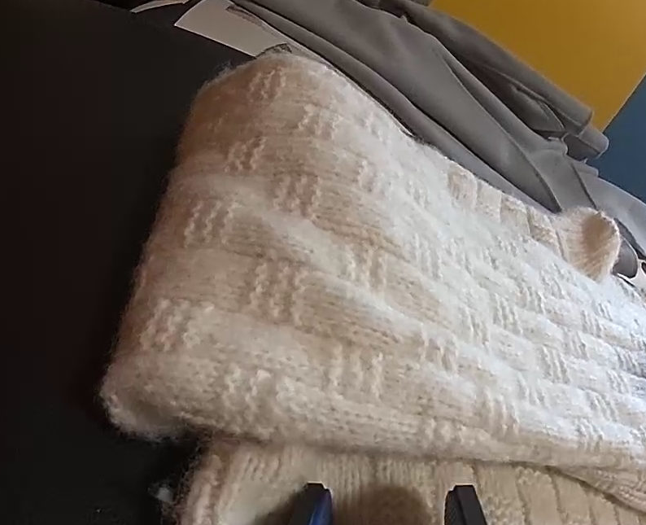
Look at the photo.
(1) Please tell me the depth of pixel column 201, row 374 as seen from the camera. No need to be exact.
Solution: ~10 centimetres.
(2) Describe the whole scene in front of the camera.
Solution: A folded, cream-coloured knit with a textured pattern lies on a dark surface. Grey fabric is bunched up behind it, with yellow and blue areas in the upper right. Two dark gripper tips show at the bottom edge of the view.
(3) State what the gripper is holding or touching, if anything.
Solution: Nothing clearly held; its tips are at the knit's near edge.
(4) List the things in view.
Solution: A cream knitted garment, grey fabric, a dark surface, yellow and blue areas in the background, and two dark gripper tips are in view.
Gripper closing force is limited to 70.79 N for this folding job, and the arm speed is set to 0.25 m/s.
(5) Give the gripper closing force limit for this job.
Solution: 70.79 N
